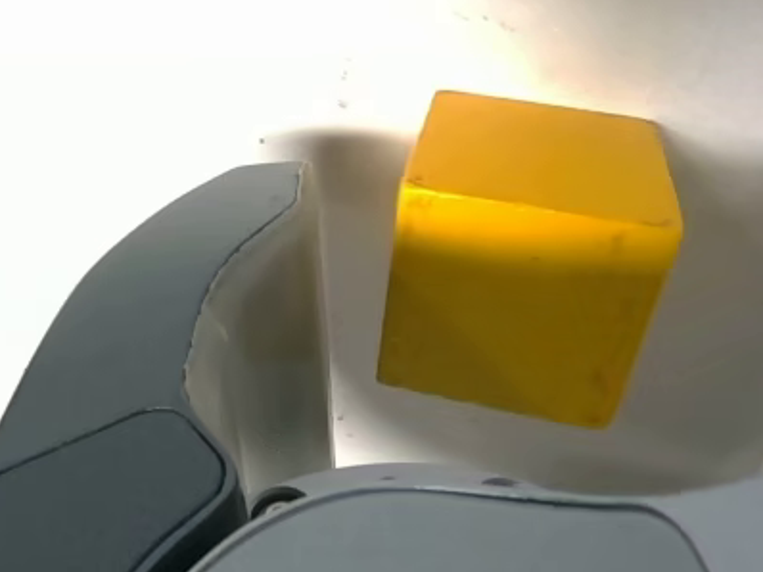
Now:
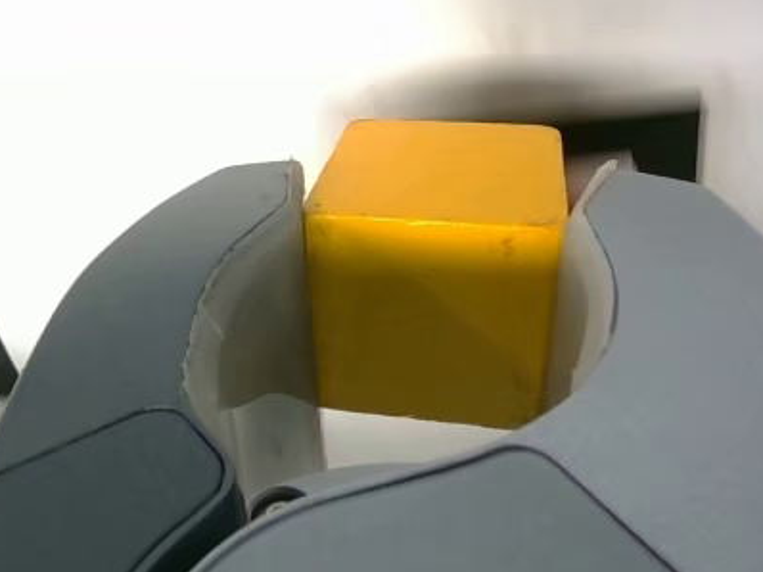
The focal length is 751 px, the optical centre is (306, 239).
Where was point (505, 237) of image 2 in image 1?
moved
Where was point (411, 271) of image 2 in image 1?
moved
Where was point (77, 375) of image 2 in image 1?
on the gripper
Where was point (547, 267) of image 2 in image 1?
moved
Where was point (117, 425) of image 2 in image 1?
on the gripper
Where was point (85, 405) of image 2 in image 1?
on the gripper
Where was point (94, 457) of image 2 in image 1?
on the gripper
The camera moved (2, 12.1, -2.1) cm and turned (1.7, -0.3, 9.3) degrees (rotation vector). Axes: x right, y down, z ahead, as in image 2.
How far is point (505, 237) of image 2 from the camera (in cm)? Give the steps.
Match in image 1: it moved, so can't triangulate
Depth by eye ≈ 10.5 cm
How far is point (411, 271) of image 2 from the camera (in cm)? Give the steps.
Match in image 1: it moved, so can't triangulate
Depth by eye ≈ 11.0 cm
